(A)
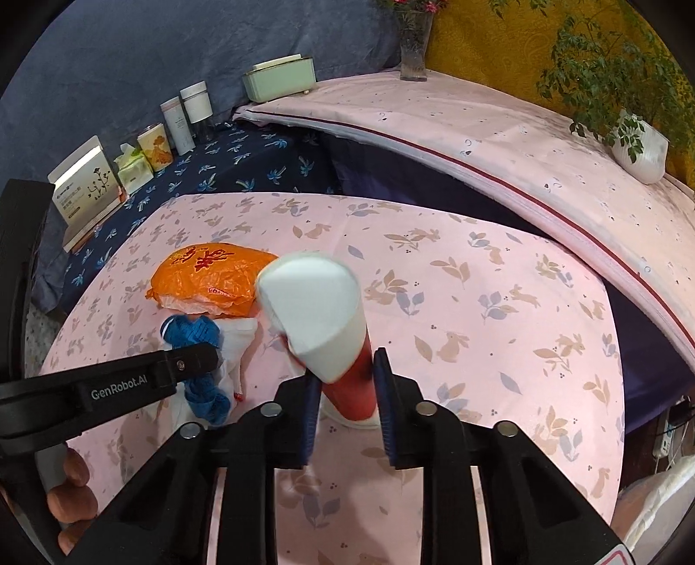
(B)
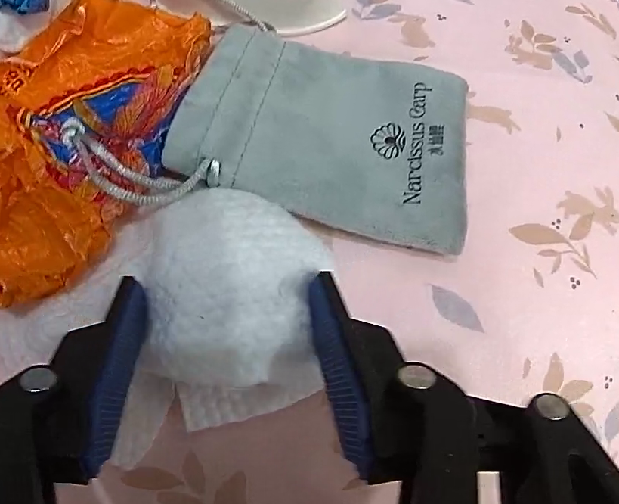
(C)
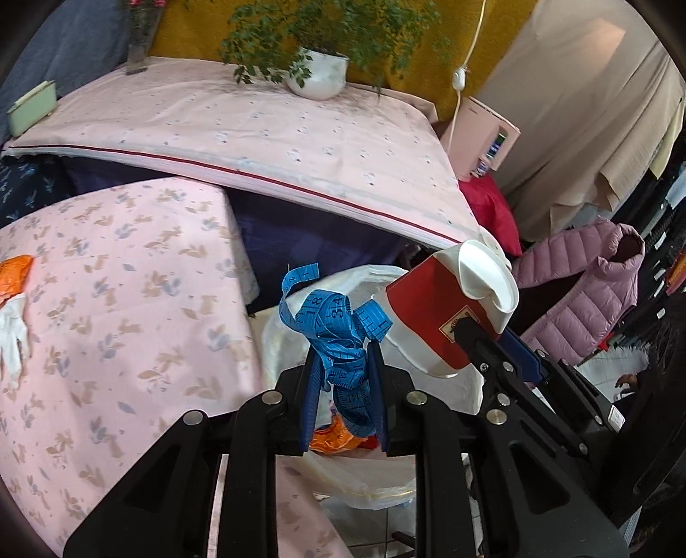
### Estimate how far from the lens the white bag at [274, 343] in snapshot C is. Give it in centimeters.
22.5 centimeters

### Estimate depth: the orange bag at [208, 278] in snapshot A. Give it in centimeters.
19.3 centimeters

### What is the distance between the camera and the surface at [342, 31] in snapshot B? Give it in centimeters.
18.3 centimeters

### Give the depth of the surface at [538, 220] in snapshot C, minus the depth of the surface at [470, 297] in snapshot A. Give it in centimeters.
61.2 centimeters

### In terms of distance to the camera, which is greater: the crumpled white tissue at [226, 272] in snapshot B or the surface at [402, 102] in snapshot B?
the surface at [402, 102] in snapshot B

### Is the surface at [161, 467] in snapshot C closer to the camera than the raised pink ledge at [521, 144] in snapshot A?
yes

